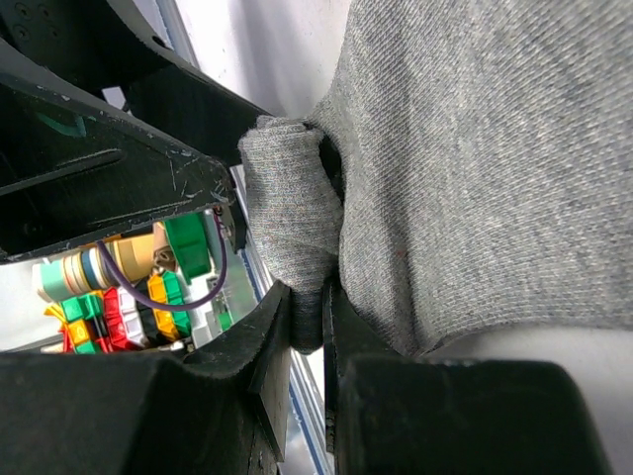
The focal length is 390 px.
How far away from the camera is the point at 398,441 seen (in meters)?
0.029

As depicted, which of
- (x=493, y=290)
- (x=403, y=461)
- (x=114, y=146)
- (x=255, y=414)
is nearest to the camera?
(x=403, y=461)

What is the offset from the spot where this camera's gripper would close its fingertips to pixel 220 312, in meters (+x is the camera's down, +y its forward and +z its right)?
(0.169, 0.800, -0.250)

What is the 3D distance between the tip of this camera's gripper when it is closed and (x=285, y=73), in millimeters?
88

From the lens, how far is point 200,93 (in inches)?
6.73

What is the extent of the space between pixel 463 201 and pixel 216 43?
0.252 meters

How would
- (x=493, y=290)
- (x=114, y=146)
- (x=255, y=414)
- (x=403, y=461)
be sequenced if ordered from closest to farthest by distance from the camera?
(x=403, y=461)
(x=255, y=414)
(x=493, y=290)
(x=114, y=146)

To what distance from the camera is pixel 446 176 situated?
83 millimetres

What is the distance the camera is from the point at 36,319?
2.435m

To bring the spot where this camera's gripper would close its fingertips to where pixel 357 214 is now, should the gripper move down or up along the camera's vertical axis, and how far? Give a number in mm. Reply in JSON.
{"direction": "up", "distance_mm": 24}

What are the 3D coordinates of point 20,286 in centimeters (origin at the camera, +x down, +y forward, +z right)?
(33.0, 249.6, -197.7)

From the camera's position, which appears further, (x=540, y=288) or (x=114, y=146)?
(x=114, y=146)

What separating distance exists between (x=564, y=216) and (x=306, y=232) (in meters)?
0.075

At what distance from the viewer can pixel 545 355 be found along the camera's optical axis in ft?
0.238

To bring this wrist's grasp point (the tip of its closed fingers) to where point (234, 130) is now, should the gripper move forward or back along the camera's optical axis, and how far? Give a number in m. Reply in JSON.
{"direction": "forward", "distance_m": 0.026}

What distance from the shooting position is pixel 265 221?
127 millimetres

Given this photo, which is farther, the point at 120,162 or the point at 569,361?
the point at 120,162

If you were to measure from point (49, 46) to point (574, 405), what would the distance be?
0.205 meters

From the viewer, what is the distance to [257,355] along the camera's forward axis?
75 mm

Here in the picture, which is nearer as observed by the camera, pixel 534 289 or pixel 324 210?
pixel 534 289

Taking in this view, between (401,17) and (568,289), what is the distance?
6.1 centimetres

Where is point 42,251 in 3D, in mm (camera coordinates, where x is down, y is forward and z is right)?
(5, 129, -95)

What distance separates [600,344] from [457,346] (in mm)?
35

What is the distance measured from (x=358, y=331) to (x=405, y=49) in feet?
0.204

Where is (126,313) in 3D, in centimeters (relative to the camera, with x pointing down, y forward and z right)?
(45.4, 225.9, -116.1)

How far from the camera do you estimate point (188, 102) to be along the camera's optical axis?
0.174 meters

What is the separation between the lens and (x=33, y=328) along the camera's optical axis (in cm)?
241.1
